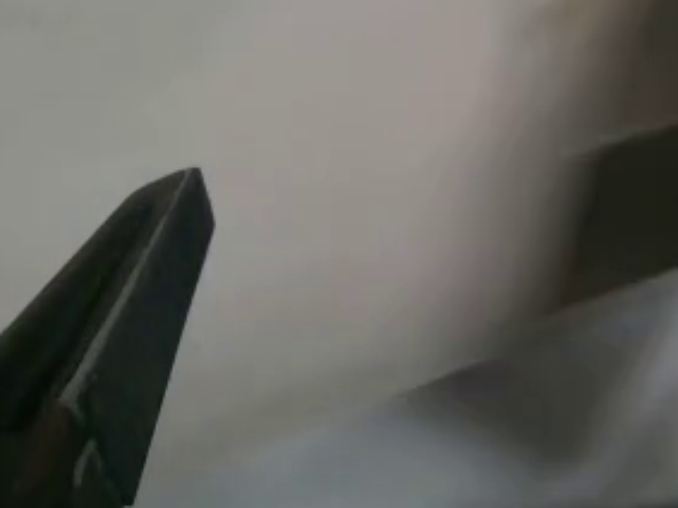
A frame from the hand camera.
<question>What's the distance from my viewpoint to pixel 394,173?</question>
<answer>around 18.7 inches</answer>
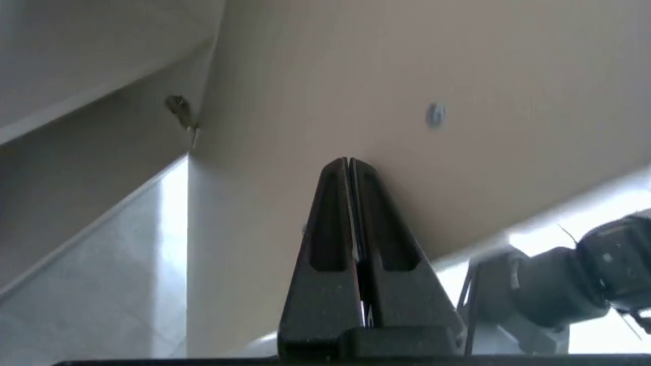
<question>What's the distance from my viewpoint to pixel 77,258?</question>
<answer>around 21.9 inches</answer>
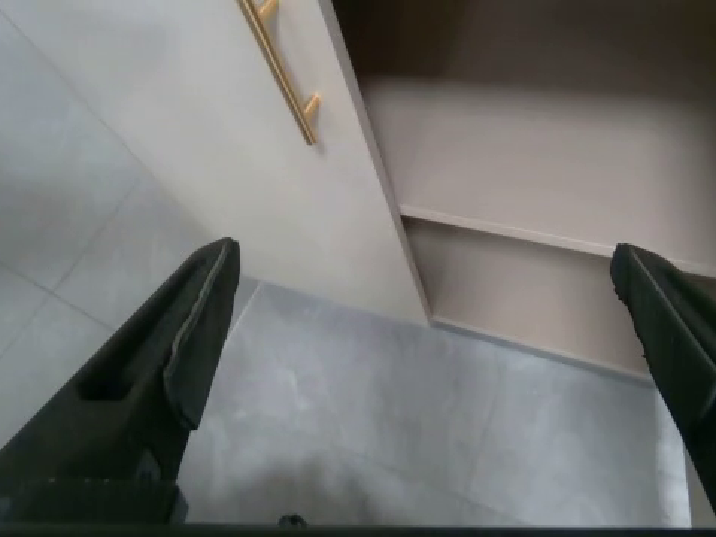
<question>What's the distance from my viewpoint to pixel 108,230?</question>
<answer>around 28.2 inches</answer>
